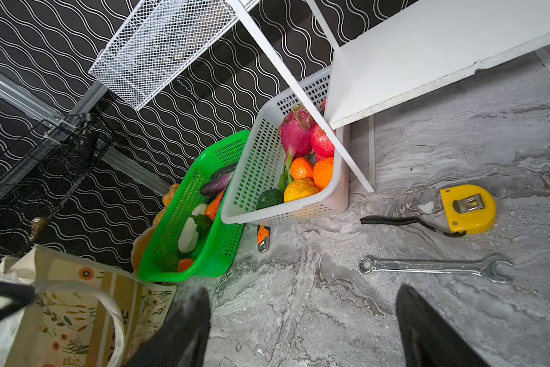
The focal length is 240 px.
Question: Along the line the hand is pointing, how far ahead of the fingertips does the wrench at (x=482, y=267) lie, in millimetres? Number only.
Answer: 132

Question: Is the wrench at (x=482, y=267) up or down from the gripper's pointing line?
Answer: down

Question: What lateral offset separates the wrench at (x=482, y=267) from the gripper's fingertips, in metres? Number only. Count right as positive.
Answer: 0.208

